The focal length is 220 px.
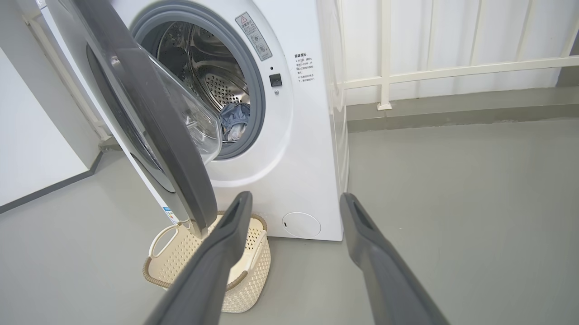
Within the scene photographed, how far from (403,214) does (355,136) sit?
0.584m

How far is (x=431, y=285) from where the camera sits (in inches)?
17.95

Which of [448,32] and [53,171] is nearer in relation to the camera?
[448,32]

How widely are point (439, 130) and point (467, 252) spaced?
2.310ft

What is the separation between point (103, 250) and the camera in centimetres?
76.3

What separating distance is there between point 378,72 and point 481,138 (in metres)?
0.516

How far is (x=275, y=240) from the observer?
651 mm

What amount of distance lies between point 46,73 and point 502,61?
7.802 feet

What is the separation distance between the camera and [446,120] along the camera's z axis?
1.043 meters

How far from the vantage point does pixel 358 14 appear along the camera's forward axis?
3.068 ft

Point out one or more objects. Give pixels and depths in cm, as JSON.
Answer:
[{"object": "white railing", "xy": [452, 72], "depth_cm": 99.0}]

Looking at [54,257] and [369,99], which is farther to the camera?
[369,99]

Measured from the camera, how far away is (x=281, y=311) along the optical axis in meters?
0.477

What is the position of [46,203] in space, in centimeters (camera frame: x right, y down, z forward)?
(-141.2, 24.3, 122.6)

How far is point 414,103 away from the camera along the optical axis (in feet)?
3.719

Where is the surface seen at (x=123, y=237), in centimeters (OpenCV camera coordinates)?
(-61.2, 28.1, 80.3)

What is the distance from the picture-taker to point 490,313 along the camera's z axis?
1.273 ft

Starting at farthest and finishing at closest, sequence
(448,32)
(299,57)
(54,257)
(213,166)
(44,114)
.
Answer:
1. (44,114)
2. (448,32)
3. (54,257)
4. (213,166)
5. (299,57)
